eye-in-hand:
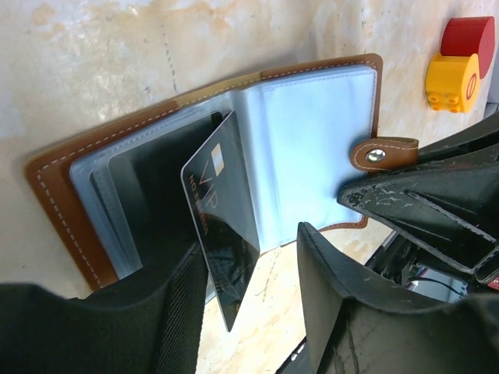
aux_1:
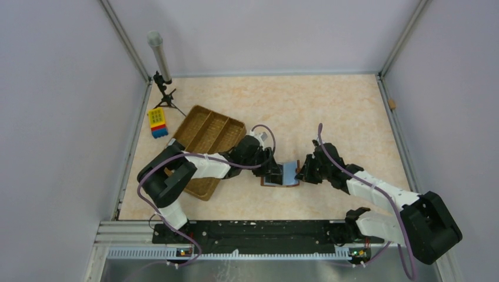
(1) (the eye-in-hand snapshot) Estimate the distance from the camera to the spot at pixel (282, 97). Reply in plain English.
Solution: I'd estimate 0.155 m.
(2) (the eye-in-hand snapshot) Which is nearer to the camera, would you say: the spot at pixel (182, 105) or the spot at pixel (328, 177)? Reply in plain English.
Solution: The spot at pixel (182, 105) is closer to the camera.
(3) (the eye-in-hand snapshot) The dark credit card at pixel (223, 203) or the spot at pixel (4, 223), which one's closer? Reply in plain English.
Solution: The nearer one is the spot at pixel (4, 223).
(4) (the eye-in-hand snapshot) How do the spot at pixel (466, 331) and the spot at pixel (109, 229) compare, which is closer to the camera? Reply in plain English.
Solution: The spot at pixel (466, 331) is closer.
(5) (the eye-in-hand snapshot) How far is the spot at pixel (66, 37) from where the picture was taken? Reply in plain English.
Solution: Approximately 0.101 m.
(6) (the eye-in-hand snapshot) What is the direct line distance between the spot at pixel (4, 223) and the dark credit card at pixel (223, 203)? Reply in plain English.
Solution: Roughly 0.075 m.
